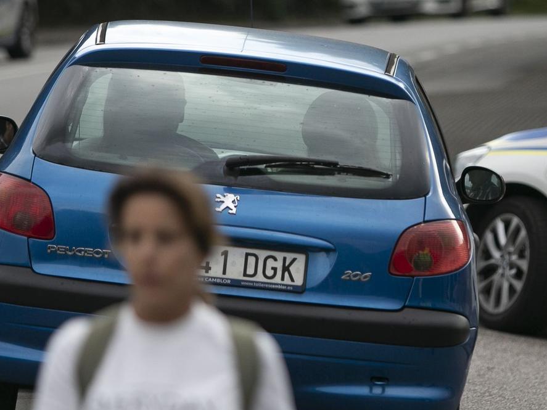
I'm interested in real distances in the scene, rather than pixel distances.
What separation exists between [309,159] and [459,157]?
8519mm

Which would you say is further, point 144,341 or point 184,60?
point 184,60

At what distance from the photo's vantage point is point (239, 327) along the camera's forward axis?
6142 mm

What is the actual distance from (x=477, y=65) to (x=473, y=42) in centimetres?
912

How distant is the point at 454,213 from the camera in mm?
11933

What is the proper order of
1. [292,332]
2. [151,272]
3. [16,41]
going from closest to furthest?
[151,272]
[292,332]
[16,41]

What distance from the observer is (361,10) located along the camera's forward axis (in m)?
69.8

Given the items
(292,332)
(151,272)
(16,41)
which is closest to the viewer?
(151,272)

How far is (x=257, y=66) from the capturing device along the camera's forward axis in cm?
1224

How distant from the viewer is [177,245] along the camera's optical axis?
583 centimetres

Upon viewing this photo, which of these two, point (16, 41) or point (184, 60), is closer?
point (184, 60)

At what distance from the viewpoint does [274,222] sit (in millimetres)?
11419

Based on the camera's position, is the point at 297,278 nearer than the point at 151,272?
No

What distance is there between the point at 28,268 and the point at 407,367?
4.07 ft

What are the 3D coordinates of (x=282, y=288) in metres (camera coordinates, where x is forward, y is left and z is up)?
(11.37, -0.03, -0.26)

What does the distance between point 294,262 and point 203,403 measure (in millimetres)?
5540

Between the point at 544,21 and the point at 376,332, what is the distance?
191 ft

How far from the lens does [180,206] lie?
5.83 meters

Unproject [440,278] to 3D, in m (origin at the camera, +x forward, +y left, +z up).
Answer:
(11.61, -0.53, -0.24)

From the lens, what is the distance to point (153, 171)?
5.91 m

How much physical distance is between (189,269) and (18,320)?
569 centimetres

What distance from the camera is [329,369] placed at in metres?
11.4

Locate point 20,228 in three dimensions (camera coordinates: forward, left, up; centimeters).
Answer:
(1161, 80, -7)
